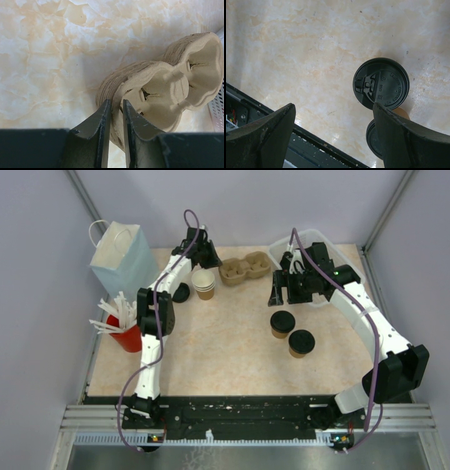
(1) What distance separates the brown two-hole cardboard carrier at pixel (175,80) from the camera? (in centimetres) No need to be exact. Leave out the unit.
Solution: 18
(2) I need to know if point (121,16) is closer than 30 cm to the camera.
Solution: Yes.
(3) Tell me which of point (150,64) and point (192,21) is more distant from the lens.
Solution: point (192,21)
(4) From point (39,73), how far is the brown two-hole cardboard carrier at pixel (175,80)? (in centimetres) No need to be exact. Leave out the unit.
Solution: 17
